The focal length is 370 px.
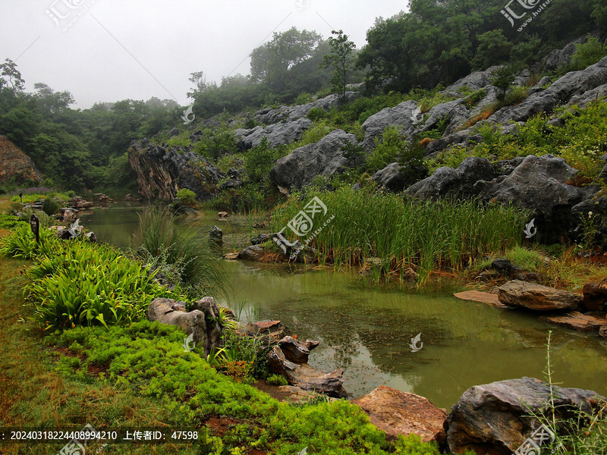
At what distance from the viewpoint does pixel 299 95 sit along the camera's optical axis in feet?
132

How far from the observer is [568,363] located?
3.99 meters

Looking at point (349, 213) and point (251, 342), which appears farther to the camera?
point (349, 213)

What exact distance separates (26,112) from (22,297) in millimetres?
36408

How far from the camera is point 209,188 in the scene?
880 inches

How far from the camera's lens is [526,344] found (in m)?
4.49

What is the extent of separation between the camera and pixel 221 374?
304 centimetres

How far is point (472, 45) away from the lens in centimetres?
2878

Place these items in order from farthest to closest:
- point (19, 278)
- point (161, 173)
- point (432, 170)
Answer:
point (161, 173) → point (432, 170) → point (19, 278)

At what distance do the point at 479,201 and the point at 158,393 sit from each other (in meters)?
8.52

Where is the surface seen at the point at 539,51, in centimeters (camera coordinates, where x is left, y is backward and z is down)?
(-1616, -2499, -1201)

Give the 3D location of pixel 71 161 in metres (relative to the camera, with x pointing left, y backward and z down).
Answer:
(22.73, -35.81, -6.51)

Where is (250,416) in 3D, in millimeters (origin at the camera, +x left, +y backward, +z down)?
(357, -2467, 1278)

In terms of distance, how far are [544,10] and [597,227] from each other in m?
28.2

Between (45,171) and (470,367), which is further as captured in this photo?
(45,171)

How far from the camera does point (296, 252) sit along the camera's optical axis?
9.19m

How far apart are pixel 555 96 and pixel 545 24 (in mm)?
16968

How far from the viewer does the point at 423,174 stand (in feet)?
40.1

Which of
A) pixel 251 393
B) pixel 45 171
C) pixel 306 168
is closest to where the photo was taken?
pixel 251 393

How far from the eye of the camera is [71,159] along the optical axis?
3584 centimetres

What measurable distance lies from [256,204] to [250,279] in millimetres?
11482

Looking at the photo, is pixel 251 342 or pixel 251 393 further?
pixel 251 342

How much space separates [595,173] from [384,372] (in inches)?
283
